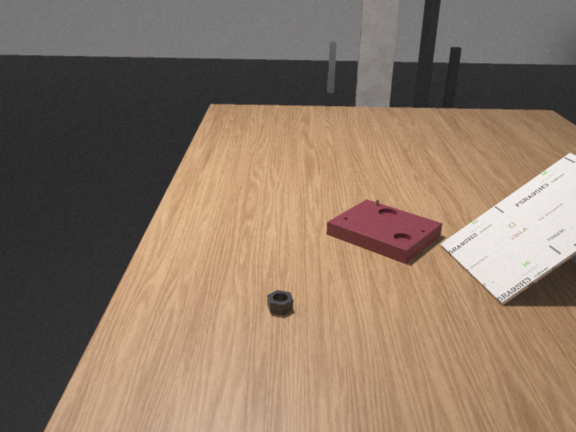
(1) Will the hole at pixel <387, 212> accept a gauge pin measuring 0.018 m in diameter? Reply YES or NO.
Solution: YES
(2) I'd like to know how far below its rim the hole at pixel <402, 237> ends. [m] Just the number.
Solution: 0.007
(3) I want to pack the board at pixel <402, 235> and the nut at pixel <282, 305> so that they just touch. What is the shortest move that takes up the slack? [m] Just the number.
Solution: 0.159
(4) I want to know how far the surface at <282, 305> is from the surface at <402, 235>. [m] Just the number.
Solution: 0.221
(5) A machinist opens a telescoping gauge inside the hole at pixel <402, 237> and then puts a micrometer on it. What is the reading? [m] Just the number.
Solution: 0.023
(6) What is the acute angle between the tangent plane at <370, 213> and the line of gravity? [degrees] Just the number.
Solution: 90
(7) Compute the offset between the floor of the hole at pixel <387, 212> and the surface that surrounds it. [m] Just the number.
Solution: 0.006
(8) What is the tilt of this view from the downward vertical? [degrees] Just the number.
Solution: 64
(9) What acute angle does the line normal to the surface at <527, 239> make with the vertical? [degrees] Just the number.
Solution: 34
